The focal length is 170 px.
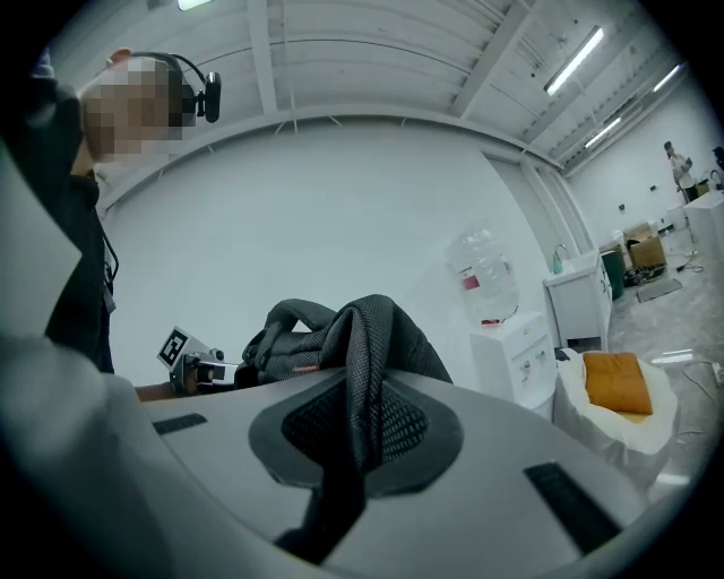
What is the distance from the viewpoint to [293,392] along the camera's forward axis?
0.073 m

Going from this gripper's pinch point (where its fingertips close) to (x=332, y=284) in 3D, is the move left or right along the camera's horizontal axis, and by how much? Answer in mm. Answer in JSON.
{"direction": "left", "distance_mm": 147}

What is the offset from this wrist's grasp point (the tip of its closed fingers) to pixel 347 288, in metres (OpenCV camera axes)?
(-0.068, -0.030, 0.751)

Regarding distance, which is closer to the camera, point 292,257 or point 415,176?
point 292,257

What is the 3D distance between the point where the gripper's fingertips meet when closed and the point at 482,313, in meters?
0.848

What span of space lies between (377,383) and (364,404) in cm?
1.4

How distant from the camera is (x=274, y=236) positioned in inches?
34.00

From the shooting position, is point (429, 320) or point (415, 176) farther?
point (415, 176)

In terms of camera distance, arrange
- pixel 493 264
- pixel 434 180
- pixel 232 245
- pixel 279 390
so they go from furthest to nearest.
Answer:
pixel 434 180
pixel 232 245
pixel 493 264
pixel 279 390

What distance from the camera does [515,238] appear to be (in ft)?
3.880

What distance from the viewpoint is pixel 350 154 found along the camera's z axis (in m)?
1.097

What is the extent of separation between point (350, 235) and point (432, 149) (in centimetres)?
126.6

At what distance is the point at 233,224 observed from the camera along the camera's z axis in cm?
84.3

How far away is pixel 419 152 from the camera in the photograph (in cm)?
123.2

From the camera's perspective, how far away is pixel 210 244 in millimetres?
793

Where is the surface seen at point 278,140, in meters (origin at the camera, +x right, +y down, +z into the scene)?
(-0.673, -1.154, 1.050)

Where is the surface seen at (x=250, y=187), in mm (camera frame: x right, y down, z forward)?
(-735, -639, 916)

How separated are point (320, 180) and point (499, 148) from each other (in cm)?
269.3

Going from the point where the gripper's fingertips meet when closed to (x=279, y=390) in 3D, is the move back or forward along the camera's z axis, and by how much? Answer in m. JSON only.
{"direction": "back", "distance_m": 0.034}

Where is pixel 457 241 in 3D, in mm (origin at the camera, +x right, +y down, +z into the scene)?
(477, -216, 784)

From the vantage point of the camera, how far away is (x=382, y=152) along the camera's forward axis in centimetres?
115.6

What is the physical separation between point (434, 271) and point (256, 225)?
107.2cm

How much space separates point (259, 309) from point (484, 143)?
10.012ft

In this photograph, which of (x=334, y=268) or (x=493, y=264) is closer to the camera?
(x=493, y=264)

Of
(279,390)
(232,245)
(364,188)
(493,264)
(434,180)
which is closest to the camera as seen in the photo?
(279,390)

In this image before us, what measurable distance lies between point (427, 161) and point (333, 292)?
1.338 m

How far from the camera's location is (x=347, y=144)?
44.37 inches
